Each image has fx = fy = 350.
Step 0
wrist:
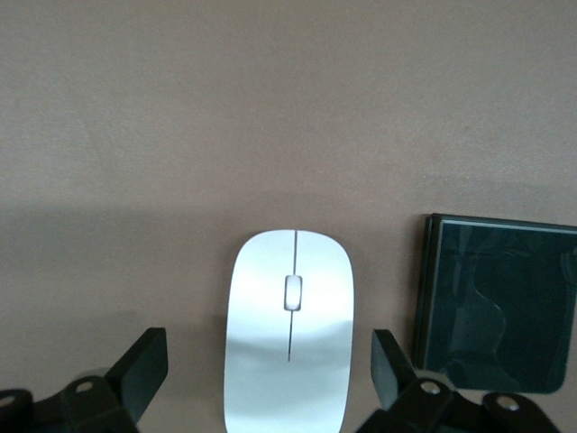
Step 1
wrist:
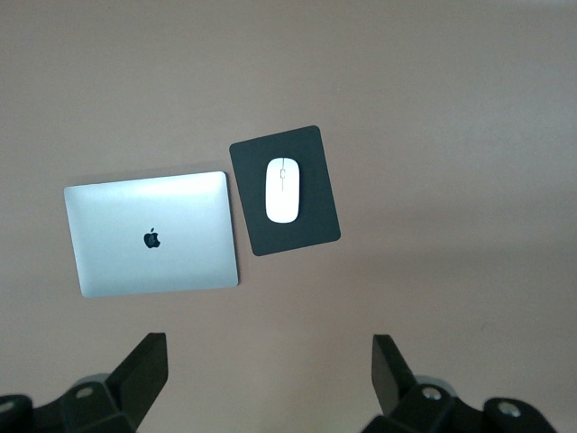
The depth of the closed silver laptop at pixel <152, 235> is 641 mm.
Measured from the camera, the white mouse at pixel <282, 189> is 609 mm away.
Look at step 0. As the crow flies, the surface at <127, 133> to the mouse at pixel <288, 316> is 115 mm.
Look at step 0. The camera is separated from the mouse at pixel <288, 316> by 150 mm.
